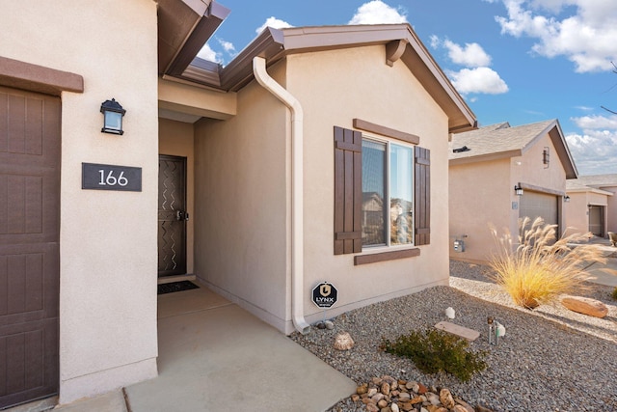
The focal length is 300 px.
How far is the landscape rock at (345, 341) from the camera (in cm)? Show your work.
Opposite edges: (333, 343), (354, 343)
Physical span ≈ 23.1 cm
Span in pixels = 354 - 333 = 21 px
Depth = focal length · physical span / span in pixels = 300 · 23.1 / 21 = 330.0 cm
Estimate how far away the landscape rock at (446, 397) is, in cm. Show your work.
Opposite edges: (442, 388), (450, 409)
Physical span ≈ 17.7 cm
Span in pixels = √((450 - 442)² + (409 - 388)²) = 22 px
Depth = focal length · physical span / span in pixels = 300 · 17.7 / 22 = 241.4 cm
